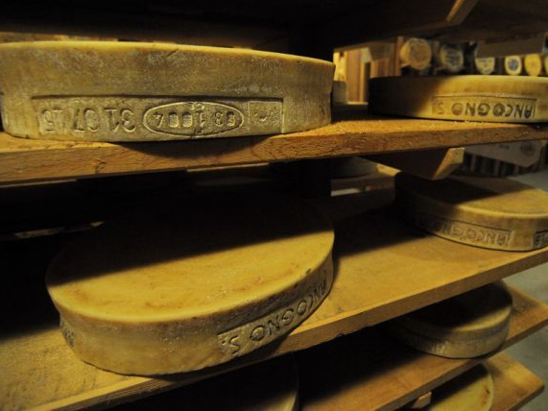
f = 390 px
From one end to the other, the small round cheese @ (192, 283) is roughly 0.29 m.
